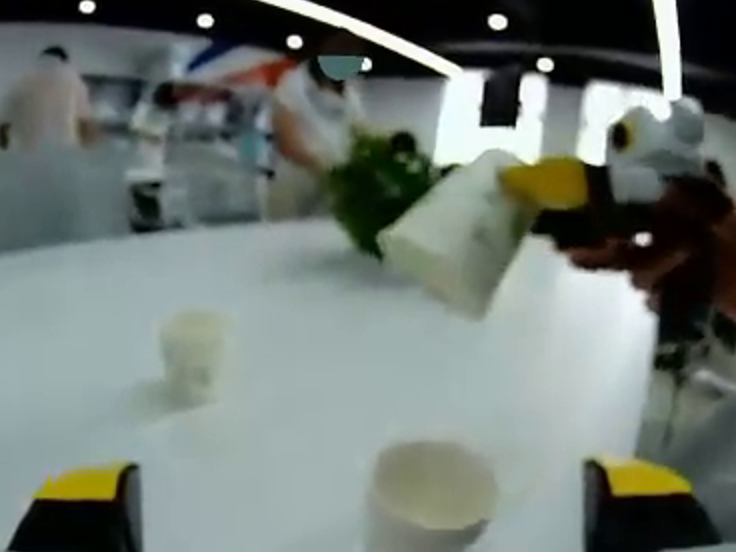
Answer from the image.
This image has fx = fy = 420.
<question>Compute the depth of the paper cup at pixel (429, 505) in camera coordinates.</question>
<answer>19.8 cm</answer>
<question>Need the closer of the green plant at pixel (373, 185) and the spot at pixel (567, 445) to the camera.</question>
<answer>the spot at pixel (567, 445)</answer>
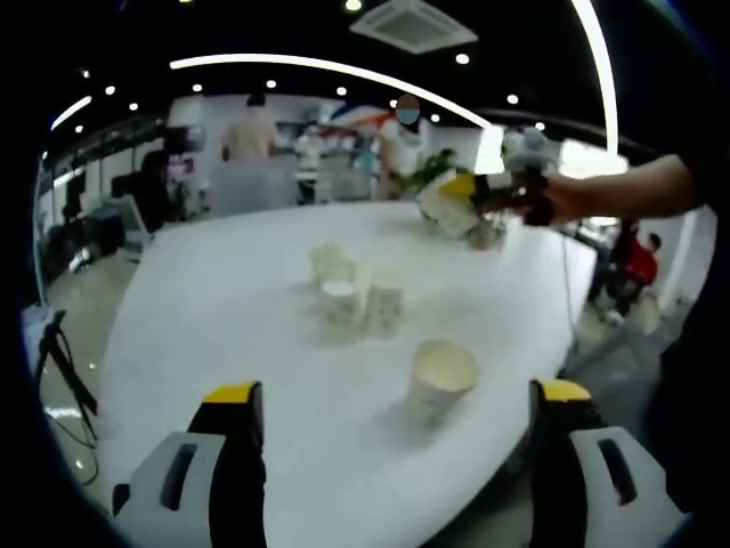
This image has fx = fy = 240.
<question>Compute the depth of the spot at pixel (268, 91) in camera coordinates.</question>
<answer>328.6 cm</answer>
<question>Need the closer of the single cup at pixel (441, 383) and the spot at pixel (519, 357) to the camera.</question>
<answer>the single cup at pixel (441, 383)</answer>
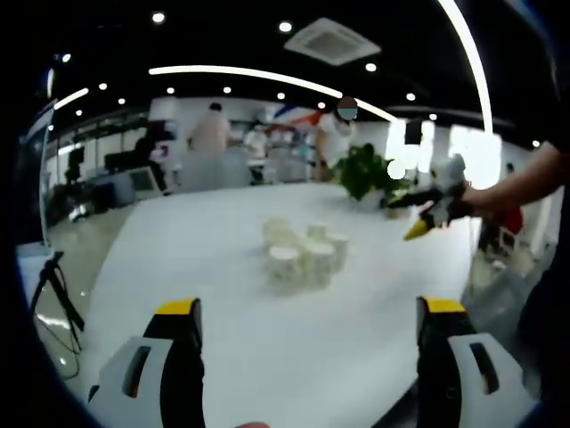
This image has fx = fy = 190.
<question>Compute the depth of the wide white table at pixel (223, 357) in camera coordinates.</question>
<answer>19.6 cm</answer>
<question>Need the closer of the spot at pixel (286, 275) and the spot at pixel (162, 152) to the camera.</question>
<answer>the spot at pixel (286, 275)</answer>
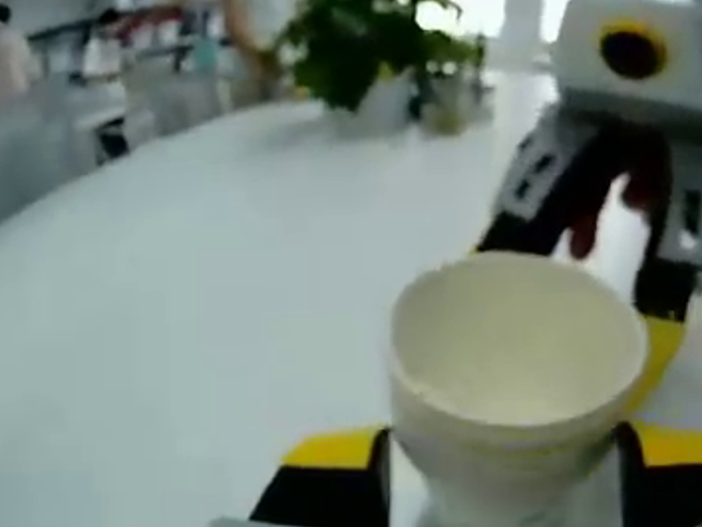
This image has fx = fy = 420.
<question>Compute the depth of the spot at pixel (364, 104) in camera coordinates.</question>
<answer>74.4 cm</answer>
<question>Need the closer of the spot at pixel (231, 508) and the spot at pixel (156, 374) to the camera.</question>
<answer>the spot at pixel (231, 508)</answer>
